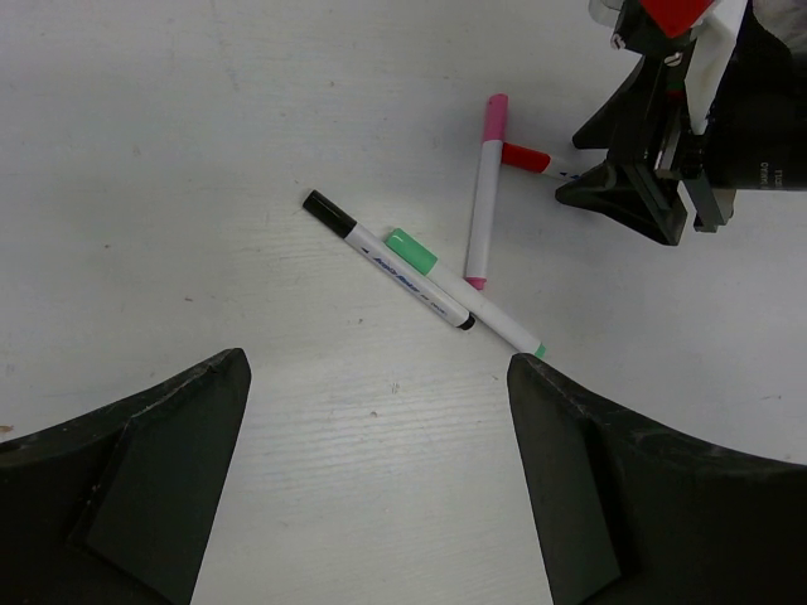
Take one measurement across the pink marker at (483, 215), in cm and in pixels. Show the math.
True size: about 12.1 cm
Opposite edges: (474, 286), (499, 95)
Apparent size = sqrt((499 - 474)^2 + (286 - 95)^2) = 193 px
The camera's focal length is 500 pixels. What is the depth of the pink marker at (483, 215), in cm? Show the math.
Depth = focal length * true size / apparent size = 500 * 12.1 / 193 = 31.3 cm
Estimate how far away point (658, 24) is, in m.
0.169
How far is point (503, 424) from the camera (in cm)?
31.6
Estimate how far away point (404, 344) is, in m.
0.298
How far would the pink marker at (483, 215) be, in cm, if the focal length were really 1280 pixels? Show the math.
Depth = focal length * true size / apparent size = 1280 * 12.1 / 193 = 80.2 cm
